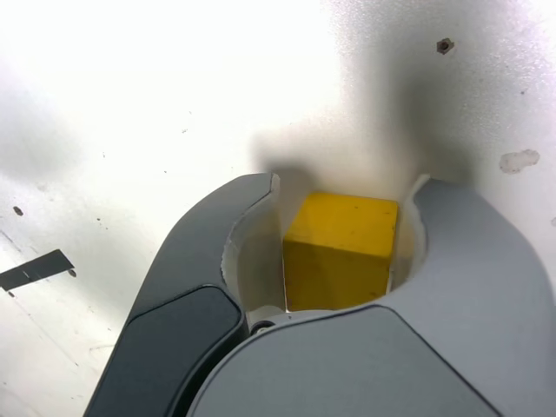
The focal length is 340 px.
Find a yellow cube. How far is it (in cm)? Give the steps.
Position in the image: (339, 241)
Edge pixels: (283, 249), (390, 260)
Apparent size = √((390 − 283)² + (260 − 249)²) = 108 px
Real size ≈ 3.8 cm
Depth = focal length × real size ÷ apparent size = 340 × 3.8 ÷ 108 = 12.0 cm
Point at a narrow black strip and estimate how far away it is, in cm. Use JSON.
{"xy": [50, 264], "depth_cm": 29.2}
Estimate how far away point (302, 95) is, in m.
0.14
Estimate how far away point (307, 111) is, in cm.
14.2
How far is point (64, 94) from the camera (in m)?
0.18
